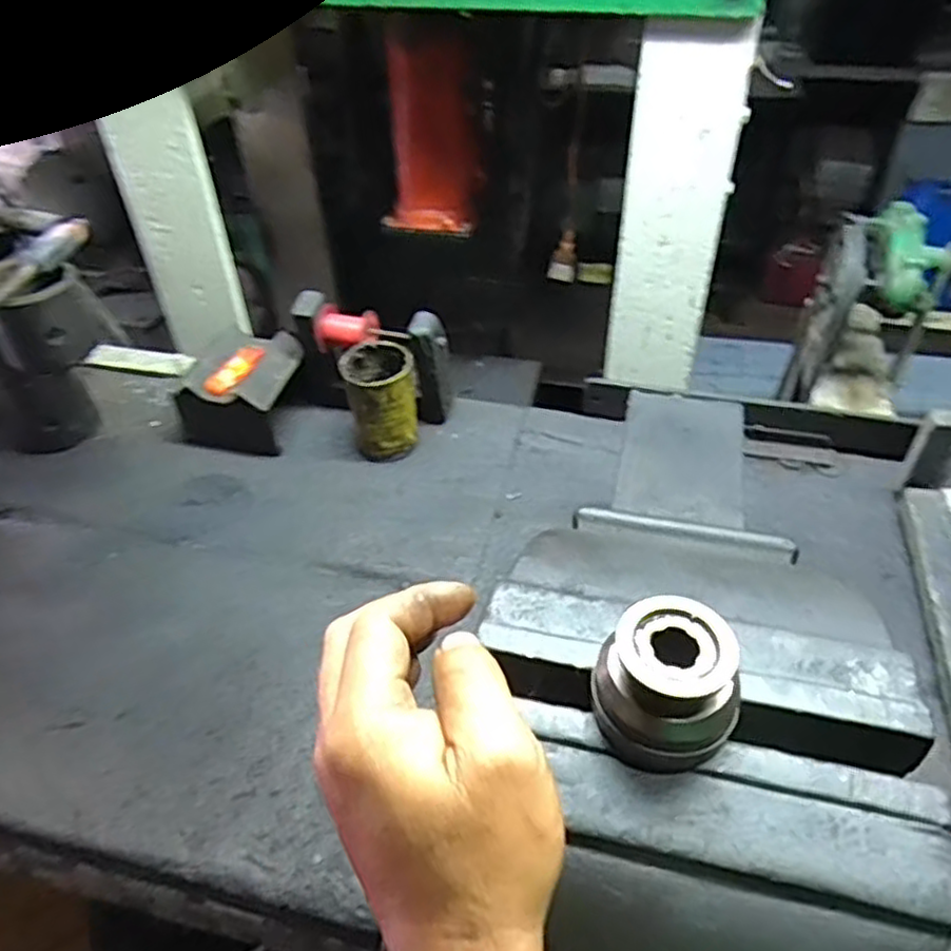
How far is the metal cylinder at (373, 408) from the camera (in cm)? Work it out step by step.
Opposite edges: (369, 342), (398, 459)
True size parallel to the image plane ≈ 13.5 cm
Size in the image = √((398 - 369)² + (459 - 342)²) = 121 px
Focal length ≈ 740 px
Depth = focal length · true size / size in the image = 740 · 13.5 / 121 = 82.6 cm
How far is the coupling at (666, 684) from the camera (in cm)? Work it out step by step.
Opposite edges: (665, 594), (665, 773)
True size parallel to the image plane ≈ 7.2 cm
Size in the image = 773 - 594 = 179 px
Depth = focal length · true size / size in the image = 740 · 7.2 / 179 = 29.8 cm
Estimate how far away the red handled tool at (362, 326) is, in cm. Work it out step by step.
Opposite edges: (317, 345), (409, 334)
True size parallel to the image plane ≈ 10.3 cm
Size in the image = √((409 - 317)² + (345 - 334)²) = 93 px
Depth = focal length · true size / size in the image = 740 · 10.3 / 93 = 82.0 cm
